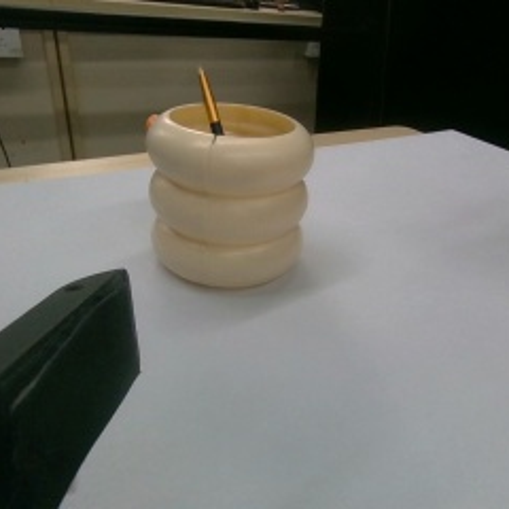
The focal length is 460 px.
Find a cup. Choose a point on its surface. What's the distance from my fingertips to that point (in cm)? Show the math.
Where the fingertips would meet: pixel (348, 284), depth ≈ 11.4 cm
Cup: pixel (227, 200), depth ≈ 26.5 cm
Ahead = object depth − fingertip depth = 26.5 − 11.4 = 15.1 cm
Right of the fingertips ≈ -5.7 cm
Down from the fingertips ≈ -3.9 cm
Distance = √(ahead² + right² + down²) = √(15.1² + (-5.7)² + (-3.9)²) = 16.6 cm
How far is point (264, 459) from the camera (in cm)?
19.7
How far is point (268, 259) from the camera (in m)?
0.294
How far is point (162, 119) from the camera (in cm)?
26.8
